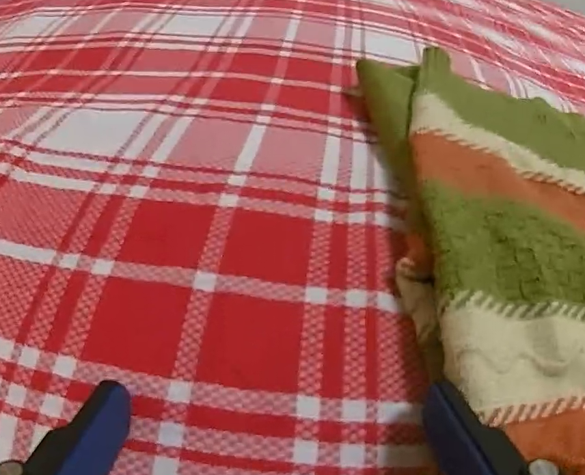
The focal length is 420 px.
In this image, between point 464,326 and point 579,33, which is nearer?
point 464,326

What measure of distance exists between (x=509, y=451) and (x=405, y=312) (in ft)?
0.226

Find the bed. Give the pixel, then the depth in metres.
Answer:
[80,217], 0.150 metres

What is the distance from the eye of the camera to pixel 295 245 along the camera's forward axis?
155 millimetres

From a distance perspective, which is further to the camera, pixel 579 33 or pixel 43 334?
pixel 579 33

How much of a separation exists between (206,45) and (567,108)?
1.051 ft

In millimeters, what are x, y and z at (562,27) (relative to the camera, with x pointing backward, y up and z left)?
(-656, 449, -564)

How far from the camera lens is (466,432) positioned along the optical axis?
0.083 metres

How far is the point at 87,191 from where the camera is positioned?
16.0 centimetres

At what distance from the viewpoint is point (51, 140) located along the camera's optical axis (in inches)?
7.07

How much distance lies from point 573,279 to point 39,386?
18.7 cm

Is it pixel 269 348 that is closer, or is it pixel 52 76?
pixel 269 348

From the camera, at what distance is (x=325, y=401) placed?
4.51 inches

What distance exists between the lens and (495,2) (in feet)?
2.057

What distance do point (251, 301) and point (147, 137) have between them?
0.104m

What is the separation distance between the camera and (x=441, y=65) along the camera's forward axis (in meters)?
0.242

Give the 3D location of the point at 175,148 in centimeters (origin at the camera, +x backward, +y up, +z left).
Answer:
(-18.6, 4.2, 5.4)

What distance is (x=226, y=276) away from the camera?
14.1 cm
